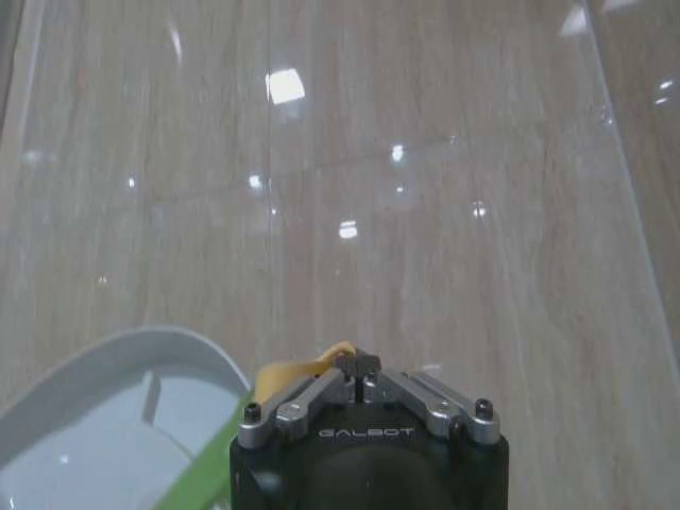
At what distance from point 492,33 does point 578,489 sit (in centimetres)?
48.8

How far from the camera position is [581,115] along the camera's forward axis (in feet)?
1.555

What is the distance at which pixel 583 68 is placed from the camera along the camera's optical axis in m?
0.490

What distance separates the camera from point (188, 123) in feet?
2.006

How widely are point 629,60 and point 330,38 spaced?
1.456ft

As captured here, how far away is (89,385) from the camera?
27.8 centimetres

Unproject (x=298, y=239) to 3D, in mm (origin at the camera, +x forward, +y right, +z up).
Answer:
(525, -71, 23)

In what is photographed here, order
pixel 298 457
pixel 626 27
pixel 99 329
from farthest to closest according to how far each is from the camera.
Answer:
pixel 99 329 > pixel 626 27 > pixel 298 457

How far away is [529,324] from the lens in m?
0.427

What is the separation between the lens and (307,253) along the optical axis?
20.37 inches

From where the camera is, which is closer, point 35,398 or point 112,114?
point 35,398

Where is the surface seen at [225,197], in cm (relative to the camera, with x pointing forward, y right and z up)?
(56.6, -19.7, 7.8)

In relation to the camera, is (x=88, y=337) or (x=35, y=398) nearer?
(x=35, y=398)

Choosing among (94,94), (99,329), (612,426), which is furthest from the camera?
(94,94)

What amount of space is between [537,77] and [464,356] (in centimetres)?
33.1

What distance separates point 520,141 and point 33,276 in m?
0.842

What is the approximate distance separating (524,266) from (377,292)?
194 millimetres

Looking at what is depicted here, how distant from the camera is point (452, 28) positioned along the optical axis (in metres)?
0.551

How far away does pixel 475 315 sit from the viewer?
445 millimetres

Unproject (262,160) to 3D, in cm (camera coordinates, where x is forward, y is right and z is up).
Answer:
(56.6, -13.5, 12.3)

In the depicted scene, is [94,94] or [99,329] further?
[94,94]

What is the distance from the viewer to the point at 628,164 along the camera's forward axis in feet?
1.455

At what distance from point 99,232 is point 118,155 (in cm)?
11.3
